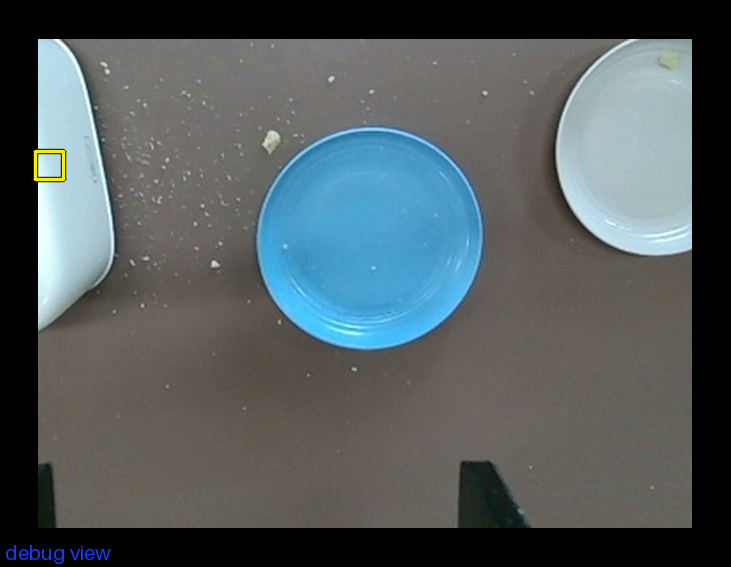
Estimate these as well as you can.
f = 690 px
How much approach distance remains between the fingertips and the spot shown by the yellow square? 12.1 inches.
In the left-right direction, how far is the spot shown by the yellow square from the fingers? Left: 6.4 inches.
